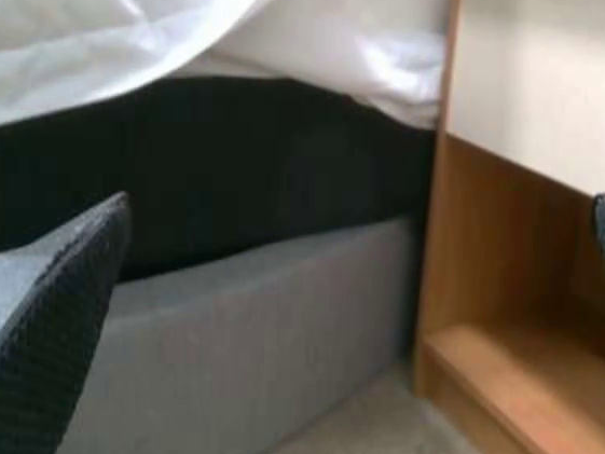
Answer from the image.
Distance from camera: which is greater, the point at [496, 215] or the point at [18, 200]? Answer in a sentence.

Seen from the camera, of the point at [496, 215] and the point at [18, 200] the further one is the point at [496, 215].

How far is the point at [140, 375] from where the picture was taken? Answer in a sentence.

The point at [140, 375] is at a depth of 51.3 cm.

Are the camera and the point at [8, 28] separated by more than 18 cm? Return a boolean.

true

